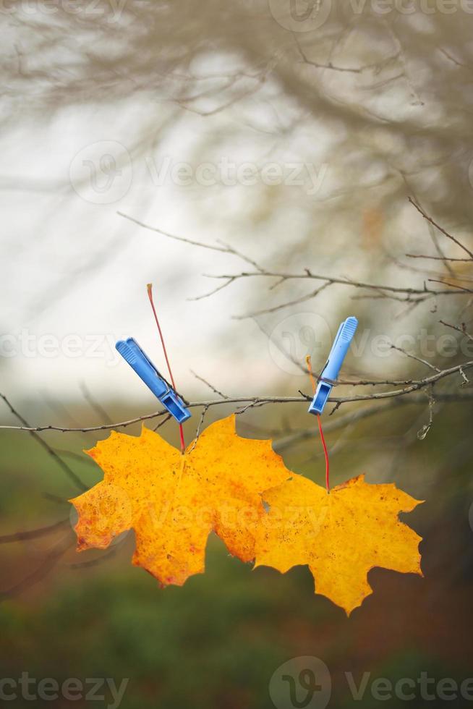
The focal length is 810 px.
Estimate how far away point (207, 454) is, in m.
0.61
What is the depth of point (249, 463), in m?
0.61
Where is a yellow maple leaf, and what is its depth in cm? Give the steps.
Position in the image: (179, 497)
Edges: (79, 516), (289, 473)
Size in the image = sqrt((289 - 79)^2 + (516 - 473)^2) = 214 px
Actual size ≈ 16.3 cm
Distance = focal length * actual size / size in the image = 810 * 16.3 / 214 = 61.7 cm
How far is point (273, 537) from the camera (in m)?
0.61
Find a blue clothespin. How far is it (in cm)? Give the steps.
Position in the image: (333, 364)
Edges: (313, 413), (352, 317)
Size in the image = sqrt((352 - 313)^2 + (413 - 317)^2) = 104 px
Actual size ≈ 7.1 cm
Distance = focal length * actual size / size in the image = 810 * 7.1 / 104 = 55.3 cm
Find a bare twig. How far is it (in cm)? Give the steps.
Position in the image: (416, 358)
Edges: (390, 346), (440, 371)
Size in the image = sqrt((440 - 390)^2 + (371 - 346)^2) = 56 px
Actual size ≈ 4.0 cm
Distance = focal length * actual size / size in the image = 810 * 4.0 / 56 = 57.9 cm
